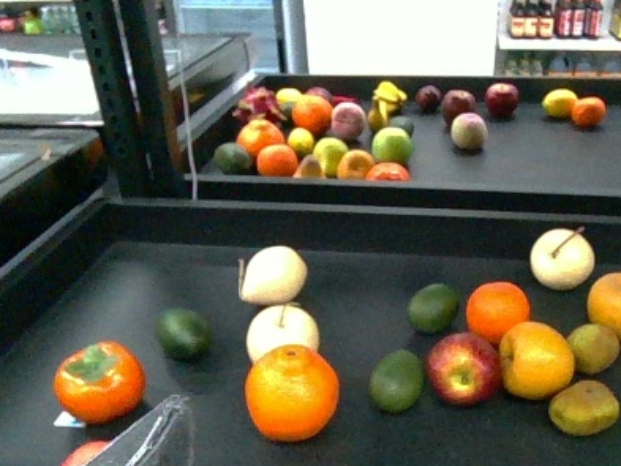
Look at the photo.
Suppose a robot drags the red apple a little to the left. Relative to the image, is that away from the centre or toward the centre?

Toward the centre.

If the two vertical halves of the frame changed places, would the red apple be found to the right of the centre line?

No.

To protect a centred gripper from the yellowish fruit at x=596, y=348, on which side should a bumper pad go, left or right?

Right.

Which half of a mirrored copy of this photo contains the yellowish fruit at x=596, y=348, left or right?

Left.

